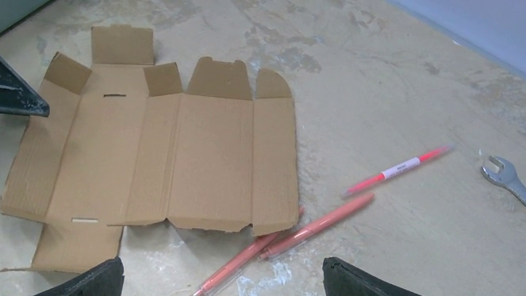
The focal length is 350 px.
[request] How far does the hand have to reach forward to get level with the wrench?
Options: 7.5 inches | 4.4 inches | 2.6 inches
[reply] 7.5 inches
[request] Check whether the wrench lies right of the TCP.
Options: Yes | No
[reply] Yes
[request] fingertips—the paper box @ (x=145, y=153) distance?
Options: 6.4 inches | 11.5 inches | 3.6 inches
[reply] 11.5 inches
